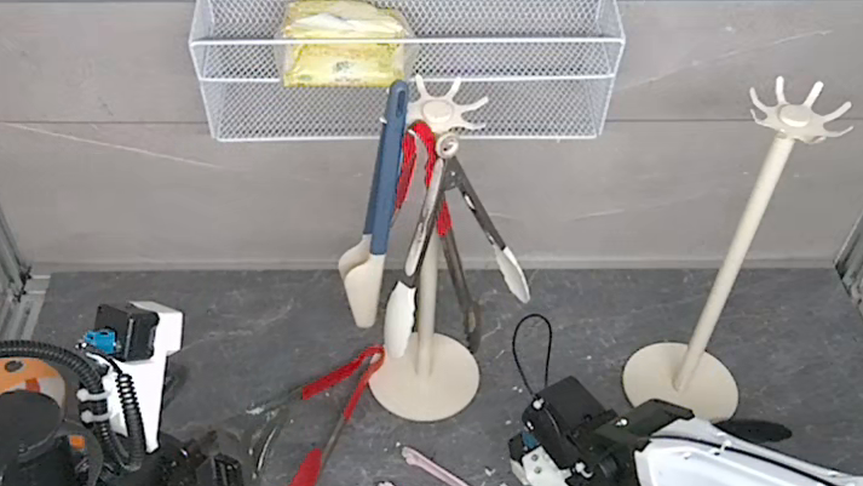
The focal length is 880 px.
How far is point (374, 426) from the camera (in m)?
1.068
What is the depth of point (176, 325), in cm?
57.0
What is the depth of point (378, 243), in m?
0.883
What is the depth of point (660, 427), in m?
0.679
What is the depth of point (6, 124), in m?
1.110
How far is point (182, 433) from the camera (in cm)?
106.5
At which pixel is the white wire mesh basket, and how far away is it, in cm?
(321, 57), 87.3 cm
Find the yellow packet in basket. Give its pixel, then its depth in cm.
(314, 18), 85.6 cm
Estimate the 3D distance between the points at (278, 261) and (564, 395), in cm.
59.0
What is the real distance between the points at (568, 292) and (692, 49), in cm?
34.8
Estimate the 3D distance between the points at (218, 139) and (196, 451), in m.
0.500
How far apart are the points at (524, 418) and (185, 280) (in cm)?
61.3
